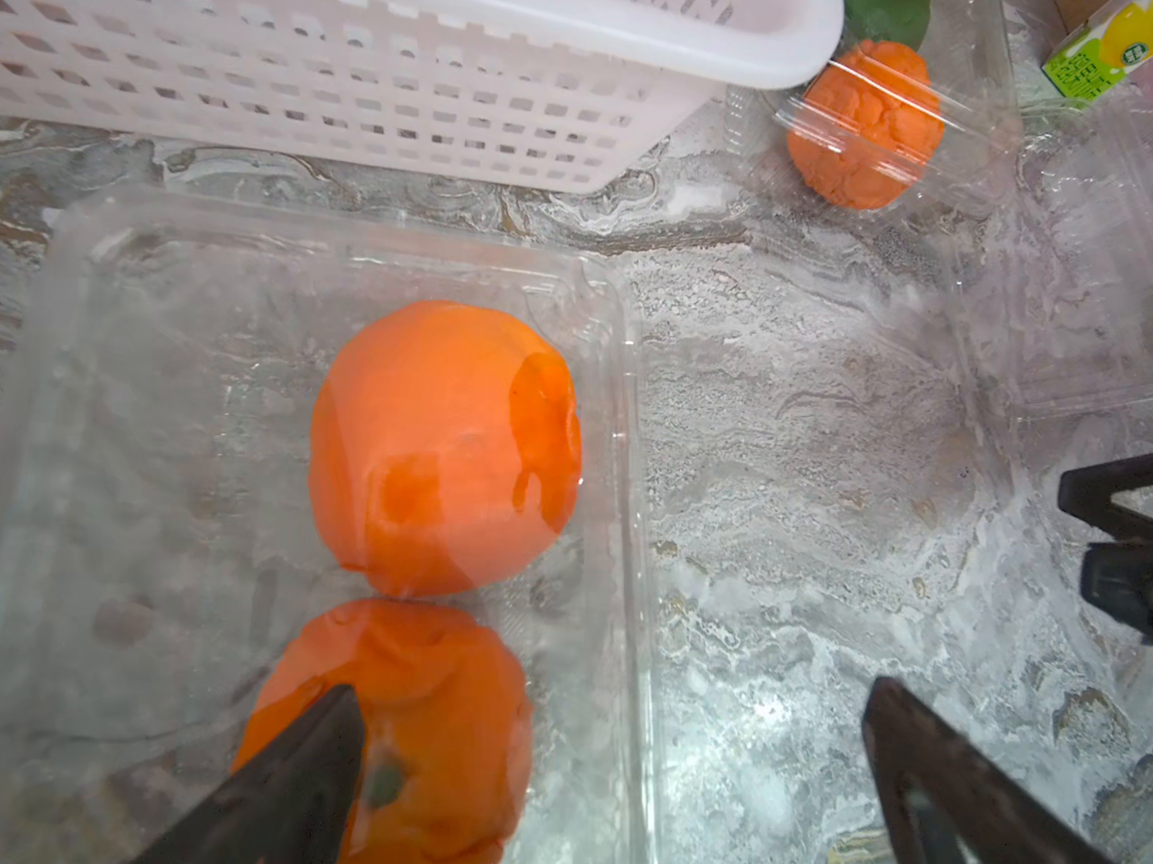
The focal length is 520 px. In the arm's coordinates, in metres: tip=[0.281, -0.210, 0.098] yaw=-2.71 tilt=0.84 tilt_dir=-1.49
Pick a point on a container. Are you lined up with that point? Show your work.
Container: pixel (139, 513)
Spot straight below the gripper: (523, 653)
Gap right in the picture ~ -0.112 m
Gap up in the picture ~ 0.039 m
Picture right, in the arm's axes = (cos(yaw), sin(yaw)) = (cos(-2.71), sin(-2.71)) = (-0.908, -0.418)
Picture up, in the arm's axes = (-sin(yaw), cos(yaw)) = (0.418, -0.908)
Move = gap right * picture right + gap up * picture up = -0.112 * (-0.908, -0.418) + 0.039 * (0.418, -0.908) = (0.118, 0.011) m
Goal = tip + move = (0.281, -0.210) + (0.118, 0.011) = (0.399, -0.199) m
Length of the move = sqrt(0.118**2 + 0.011**2) = 0.119 m
Lined up (within 0.02 m)? 0.119 >= 0.02, so no
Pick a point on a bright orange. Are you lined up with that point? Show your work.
Bright orange: pixel (443, 479)
Spot straight below the gripper: (523, 653)
Gap right in the picture ~ -0.033 m
Gap up in the picture ~ 0.041 m
Picture right, in the arm's axes = (cos(yaw), sin(yaw)) = (cos(-2.71), sin(-2.71)) = (-0.908, -0.418)
Picture up, in the arm's axes = (-sin(yaw), cos(yaw)) = (0.418, -0.908)
Move = gap right * picture right + gap up * picture up = -0.033 * (-0.908, -0.418) + 0.041 * (0.418, -0.908) = (0.047, -0.023) m
Goal = tip + move = (0.281, -0.210) + (0.047, -0.023) = (0.328, -0.233) m
Length of the move = sqrt(0.047**2 + (-0.023)**2) = 0.052 m
Lined up (within 0.02 m)? 0.052 >= 0.02, so no
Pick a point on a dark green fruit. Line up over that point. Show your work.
Dark green fruit: pixel (895, 12)
Spot straight below the gripper: (523, 653)
Gap right in the picture ~ 0.157 m
Gap up in the picture ~ 0.268 m
Picture right, in the arm's axes = (cos(yaw), sin(yaw)) = (cos(-2.71), sin(-2.71)) = (-0.908, -0.418)
Picture up, in the arm's axes = (-sin(yaw), cos(yaw)) = (0.418, -0.908)
Move = gap right * picture right + gap up * picture up = 0.157 * (-0.908, -0.418) + 0.268 * (0.418, -0.908) = (-0.031, -0.309) m
Goal = tip + move = (0.281, -0.210) + (-0.031, -0.309) = (0.250, -0.519) m
Length of the move = sqrt((-0.031)**2 + (-0.309)**2) = 0.311 m
Lined up before the move (within 0.02 m)? 0.311 >= 0.02, so no
